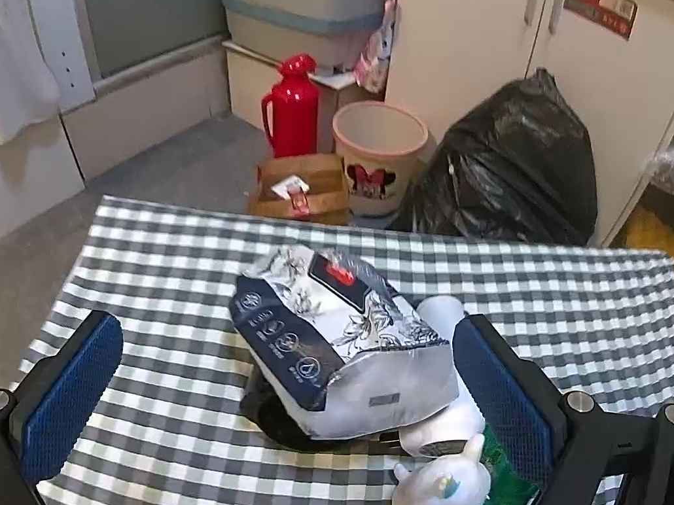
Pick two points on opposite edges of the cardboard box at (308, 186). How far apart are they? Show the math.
Actual span ~ 17.8 cm
Endpoints: (257, 181), (348, 191)
Span in pixels = sqrt((348 - 257)**2 + (191 - 181)**2) = 92 px
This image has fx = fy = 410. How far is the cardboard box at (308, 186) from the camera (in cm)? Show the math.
Depth = focal length * actual span / span in pixels = 410 * 17.8 / 92 = 79.3 cm
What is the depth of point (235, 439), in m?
0.205
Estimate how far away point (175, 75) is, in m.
1.214
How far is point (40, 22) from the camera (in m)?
0.812
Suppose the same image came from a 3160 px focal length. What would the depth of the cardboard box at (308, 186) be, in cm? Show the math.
Depth = focal length * actual span / span in pixels = 3160 * 17.8 / 92 = 611.4 cm
